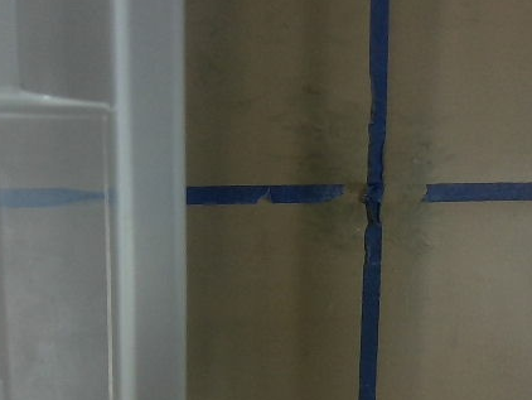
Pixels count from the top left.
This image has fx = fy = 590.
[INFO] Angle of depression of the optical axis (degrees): 81
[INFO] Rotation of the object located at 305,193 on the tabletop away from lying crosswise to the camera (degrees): 1
